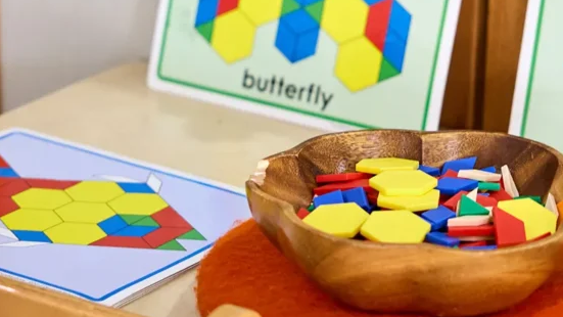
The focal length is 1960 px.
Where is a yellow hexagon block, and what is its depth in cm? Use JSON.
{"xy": [395, 227], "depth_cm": 143.9}
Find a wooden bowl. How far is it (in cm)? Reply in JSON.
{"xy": [425, 262], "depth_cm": 137.4}
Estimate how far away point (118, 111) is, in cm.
195.7
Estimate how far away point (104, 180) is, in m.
1.773
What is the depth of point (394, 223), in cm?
144.4
